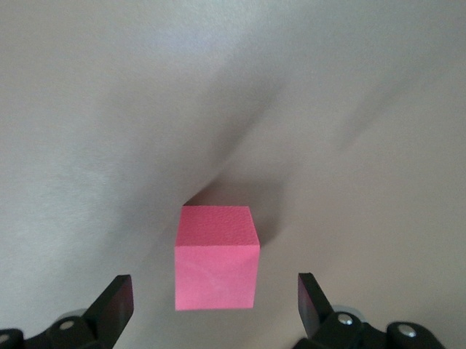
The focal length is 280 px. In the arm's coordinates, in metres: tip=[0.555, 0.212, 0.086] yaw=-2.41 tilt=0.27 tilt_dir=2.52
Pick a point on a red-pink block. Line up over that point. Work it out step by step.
Red-pink block: pixel (217, 249)
Spot straight below the gripper: (215, 247)
Error right in the image ≈ 0.002 m
Error up in the image ≈ 0.001 m
Image right, in the arm's axes = (cos(yaw), sin(yaw)) = (cos(-2.41), sin(-2.41)) = (-0.744, -0.668)
Image up, in the arm's axes = (-sin(yaw), cos(yaw)) = (0.668, -0.744)
Move = error right × image right + error up × image up = 0.002 × (-0.744, -0.668) + 0.001 × (0.668, -0.744) = (-0.001, -0.002) m
Target = tip + move = (0.555, 0.212) + (-0.001, -0.002) = (0.554, 0.210) m
Length of the move = √((-0.001)² + (-0.002)²) = 0.002 m
Already lined up (within 0.02 m)? 0.002 < 0.02, so yes
